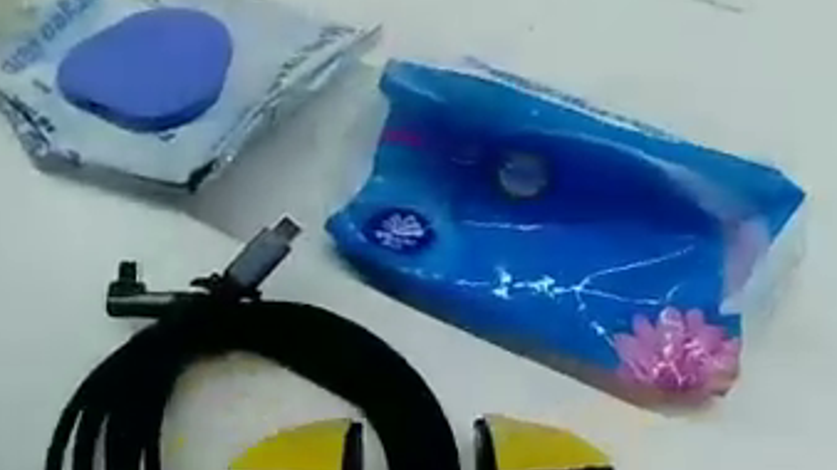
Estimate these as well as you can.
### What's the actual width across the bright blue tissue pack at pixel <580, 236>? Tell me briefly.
The bright blue tissue pack at pixel <580, 236> has a width of 74mm.

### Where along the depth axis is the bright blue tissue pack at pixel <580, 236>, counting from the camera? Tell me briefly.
From the lens, the bright blue tissue pack at pixel <580, 236> is about 151mm away.

